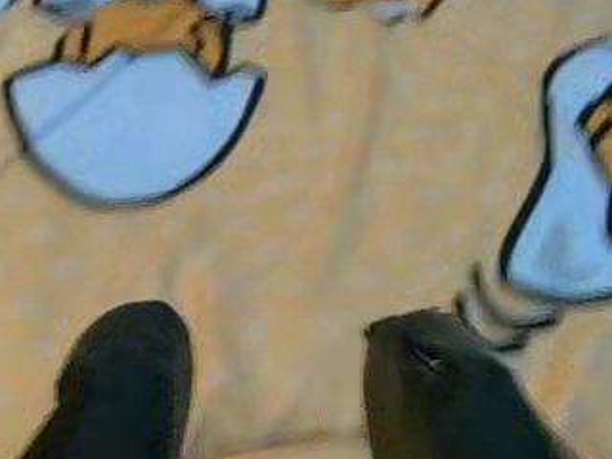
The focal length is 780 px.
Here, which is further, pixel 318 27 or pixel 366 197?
pixel 318 27

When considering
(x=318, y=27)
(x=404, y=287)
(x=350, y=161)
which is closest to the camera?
(x=404, y=287)

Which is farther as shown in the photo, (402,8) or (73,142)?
(402,8)

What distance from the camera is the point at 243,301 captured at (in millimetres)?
305

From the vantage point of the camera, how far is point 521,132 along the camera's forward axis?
38.4cm

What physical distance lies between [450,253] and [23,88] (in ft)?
0.744

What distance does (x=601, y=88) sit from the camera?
412 millimetres

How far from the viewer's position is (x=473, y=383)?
0.079 metres

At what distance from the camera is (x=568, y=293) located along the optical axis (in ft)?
1.060

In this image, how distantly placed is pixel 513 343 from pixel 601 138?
12.8 centimetres

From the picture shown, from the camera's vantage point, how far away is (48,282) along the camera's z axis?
305 millimetres

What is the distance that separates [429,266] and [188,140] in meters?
0.129

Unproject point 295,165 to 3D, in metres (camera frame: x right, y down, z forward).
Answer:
(-0.006, -0.028, 0.357)

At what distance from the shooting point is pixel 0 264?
30.8 cm

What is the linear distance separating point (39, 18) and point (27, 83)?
0.063 metres

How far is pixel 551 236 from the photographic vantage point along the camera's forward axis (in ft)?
1.118

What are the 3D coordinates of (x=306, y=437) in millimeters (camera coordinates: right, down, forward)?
(0, 75, 277)

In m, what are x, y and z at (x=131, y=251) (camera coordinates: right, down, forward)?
(-0.073, 0.010, 0.319)

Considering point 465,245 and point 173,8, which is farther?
point 173,8

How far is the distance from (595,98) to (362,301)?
0.178 metres

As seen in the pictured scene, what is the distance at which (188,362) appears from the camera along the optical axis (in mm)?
90

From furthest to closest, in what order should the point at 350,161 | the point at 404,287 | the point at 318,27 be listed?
the point at 318,27 > the point at 350,161 > the point at 404,287

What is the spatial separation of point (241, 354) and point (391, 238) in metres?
0.084
